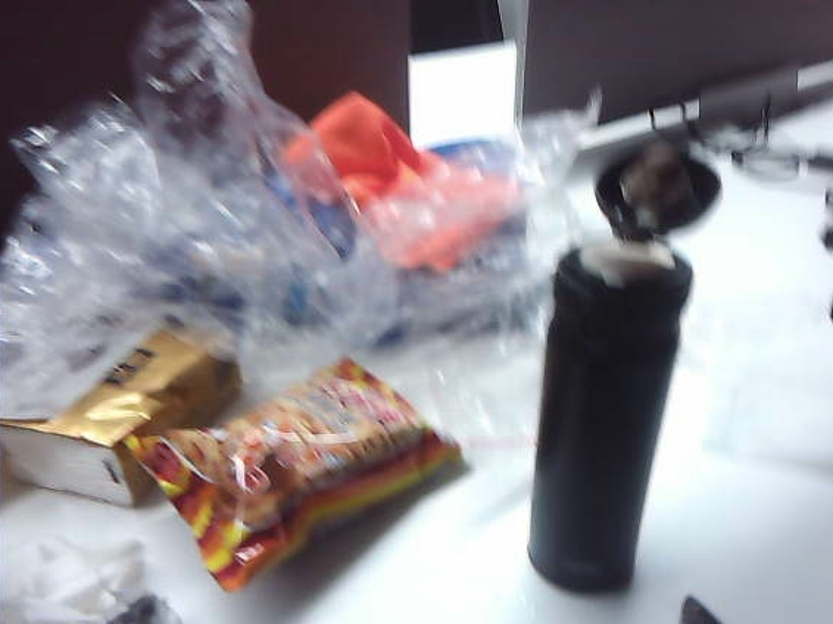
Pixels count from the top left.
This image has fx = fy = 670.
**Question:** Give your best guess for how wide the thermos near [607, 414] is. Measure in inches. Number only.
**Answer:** 2.2

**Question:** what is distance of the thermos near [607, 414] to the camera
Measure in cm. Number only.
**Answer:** 30.8

